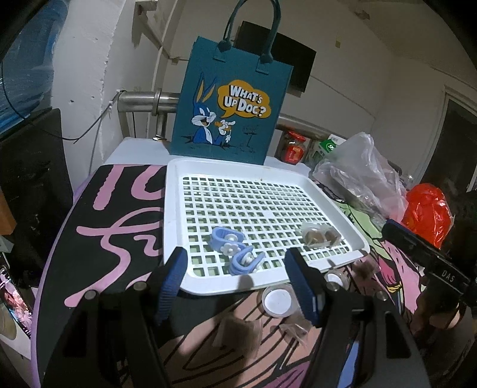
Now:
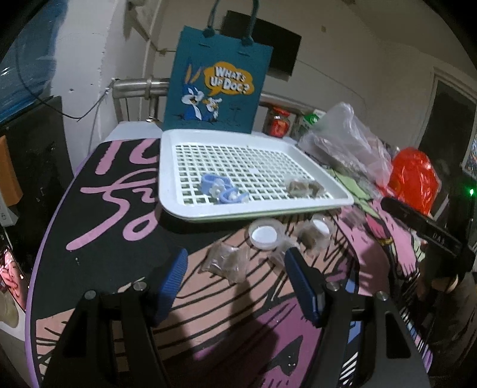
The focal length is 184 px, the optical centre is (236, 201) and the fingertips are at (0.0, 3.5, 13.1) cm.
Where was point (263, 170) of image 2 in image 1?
[278, 213]
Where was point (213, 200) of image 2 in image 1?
[225, 258]
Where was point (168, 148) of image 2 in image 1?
[174, 182]
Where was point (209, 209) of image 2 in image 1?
[220, 281]
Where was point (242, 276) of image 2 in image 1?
[253, 345]
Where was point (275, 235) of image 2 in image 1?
[289, 301]
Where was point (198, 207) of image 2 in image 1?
[209, 280]
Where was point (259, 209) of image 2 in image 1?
[276, 278]
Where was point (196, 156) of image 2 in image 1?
[205, 194]
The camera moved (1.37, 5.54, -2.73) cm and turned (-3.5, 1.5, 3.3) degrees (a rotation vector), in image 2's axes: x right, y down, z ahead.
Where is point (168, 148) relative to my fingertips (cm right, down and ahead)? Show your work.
Match in image 1: (174, 182)
Lens distortion: too large to triangulate
Estimated depth: about 27.3 cm
Right of the camera: about -11.0 cm
Down from the camera: about -8.6 cm
From the fingertips = (right, down, depth) - fingertips = (-11.0, -8.6, 27.3) - (0.0, 3.5, 13.1) = (-11.0, -12.1, 14.2) cm
Between the fingers? no
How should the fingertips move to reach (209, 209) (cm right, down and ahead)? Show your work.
Match in image 1: (220, 281)
Lens distortion: too large to triangulate
Estimated depth: about 18.1 cm
Right of the camera = (x - centre x) * depth / focal length = (209 - 236) * 18.1 / 184 = -2.7 cm
Down from the camera = (y - centre y) * depth / focal length = (209 - 201) * 18.1 / 184 = 0.8 cm
From the fingertips = (right, down, depth) - fingertips = (-2.7, 0.8, 18.1) - (0.0, 3.5, 13.1) = (-2.7, -2.7, 5.0) cm
Between the fingers? no
